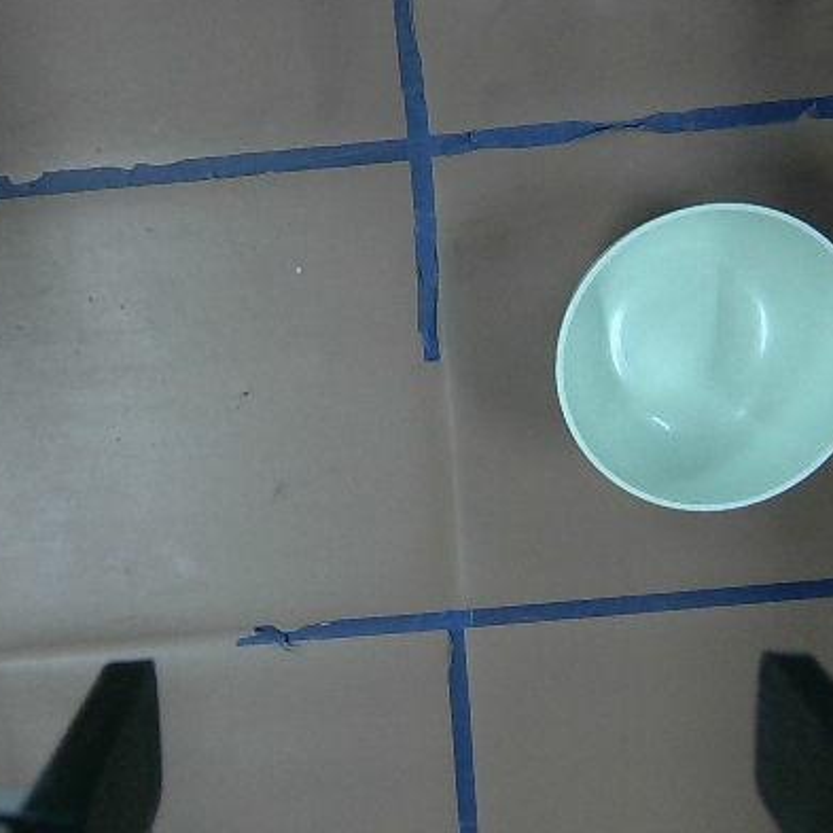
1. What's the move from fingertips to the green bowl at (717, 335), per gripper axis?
14cm to the right, 2cm up, 30cm forward.
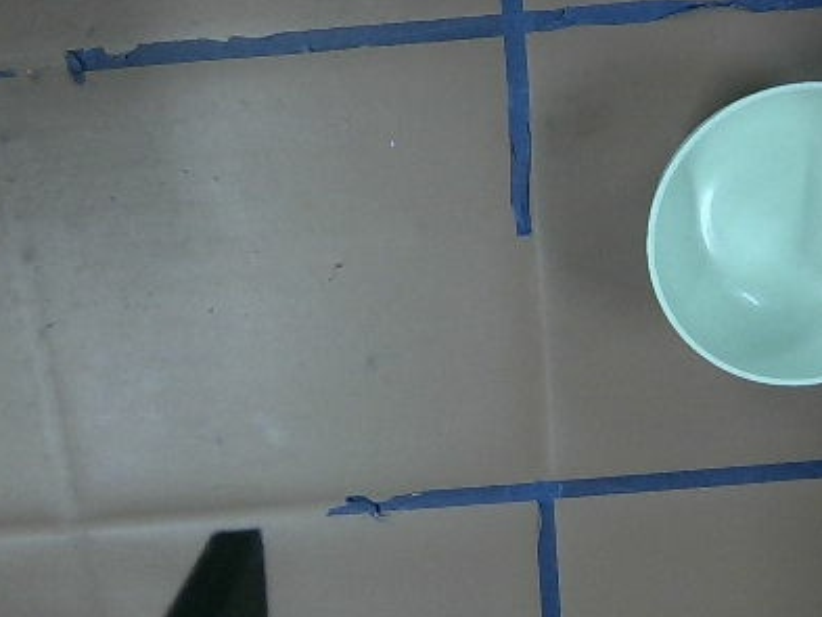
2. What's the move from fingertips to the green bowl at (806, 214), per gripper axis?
14cm to the right, 2cm up, 30cm forward.
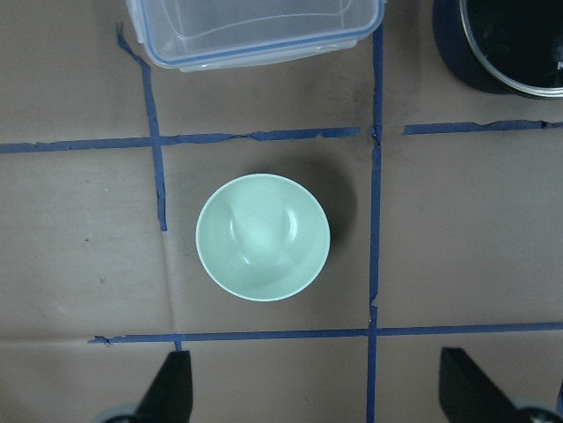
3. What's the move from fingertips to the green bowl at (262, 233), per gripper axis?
4cm to the left, 0cm up, 30cm forward.
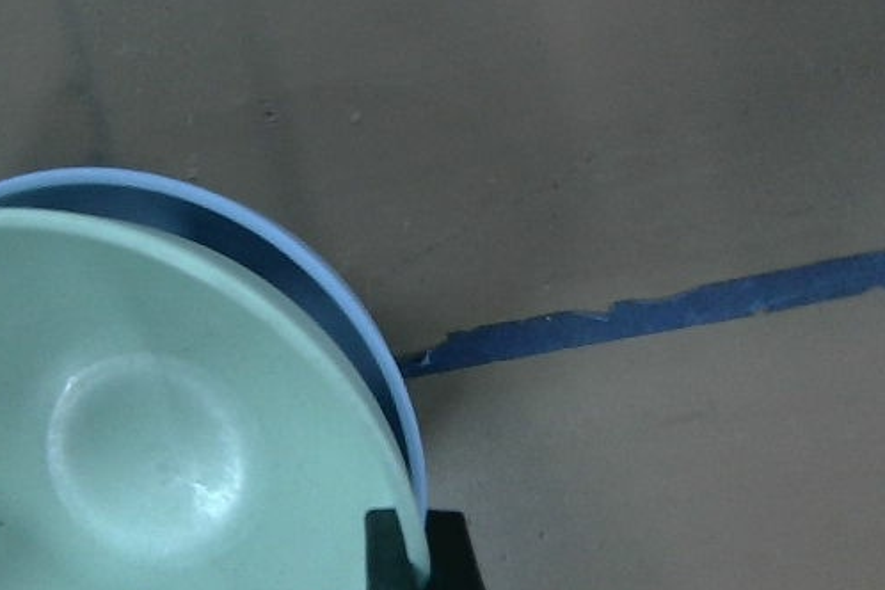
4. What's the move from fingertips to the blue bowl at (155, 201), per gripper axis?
6cm to the left, 7cm up, 6cm forward.
